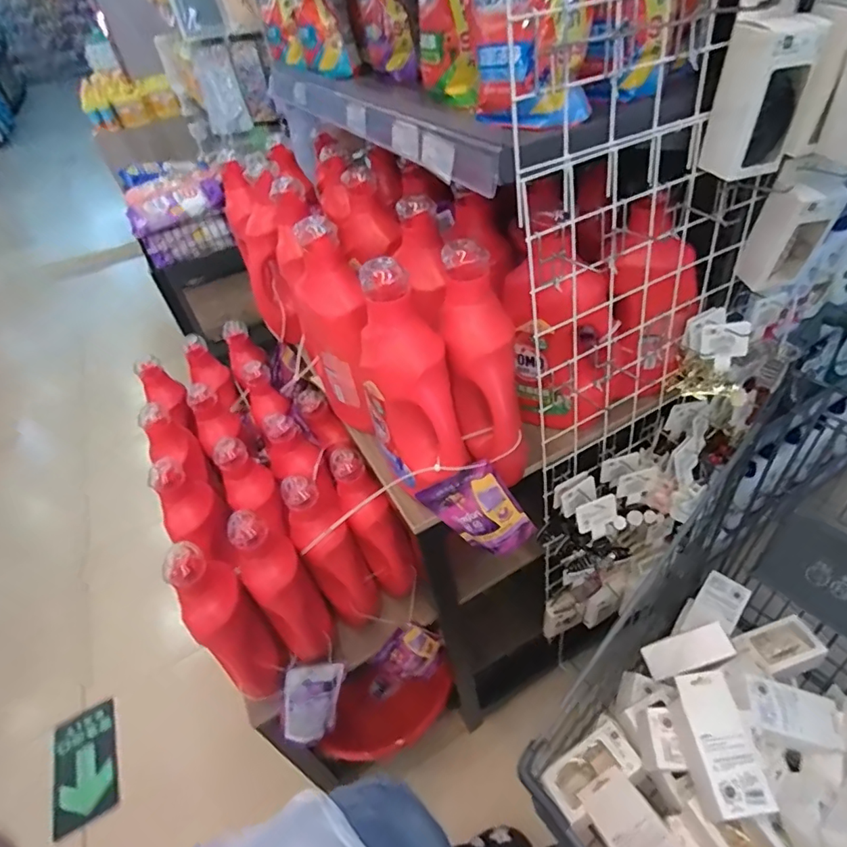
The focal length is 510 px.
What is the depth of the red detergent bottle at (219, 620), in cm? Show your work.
Edge pixels: (175, 543), (273, 695)
Real size ≈ 28.1 cm
Apparent size = √((273 - 175)² + (695 - 543)²) = 181 px
Depth = focal length · real size / apparent size = 510 · 28.1 / 181 = 79.2 cm
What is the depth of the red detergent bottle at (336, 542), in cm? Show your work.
Edge pixels: (295, 475), (362, 625)
Real size ≈ 28.2 cm
Apparent size = √((362 - 295)² + (625 - 475)²) = 164 px
Depth = focal length · real size / apparent size = 510 · 28.2 / 164 = 87.7 cm
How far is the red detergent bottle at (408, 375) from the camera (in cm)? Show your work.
Edge pixels: (378, 257), (431, 484)
Real size ≈ 27.8 cm
Apparent size = √((431 - 378)² + (484 - 257)²) = 233 px
Depth = focal length · real size / apparent size = 510 · 27.8 / 233 = 60.8 cm
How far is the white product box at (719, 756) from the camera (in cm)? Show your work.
Edge pixels: (694, 672), (744, 819)
Real size ≈ 20.1 cm
Apparent size = √((744 - 694)² + (819 - 672)²) = 155 px
Depth = focal length · real size / apparent size = 510 · 20.1 / 155 = 66.1 cm
